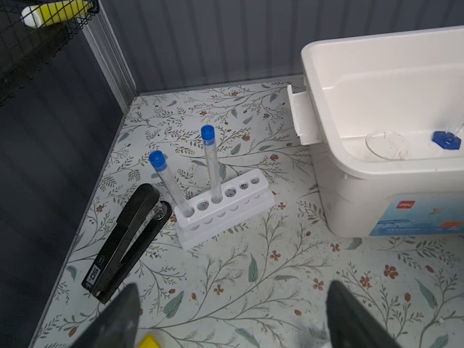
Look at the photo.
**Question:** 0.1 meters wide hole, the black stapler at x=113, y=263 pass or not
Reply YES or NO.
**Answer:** YES

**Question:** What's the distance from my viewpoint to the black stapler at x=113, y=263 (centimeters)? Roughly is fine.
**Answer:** 34 centimeters

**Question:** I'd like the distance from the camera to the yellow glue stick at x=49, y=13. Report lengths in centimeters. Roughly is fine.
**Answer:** 23 centimeters

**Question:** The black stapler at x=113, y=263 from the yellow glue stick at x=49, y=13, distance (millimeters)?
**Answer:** 281 millimeters

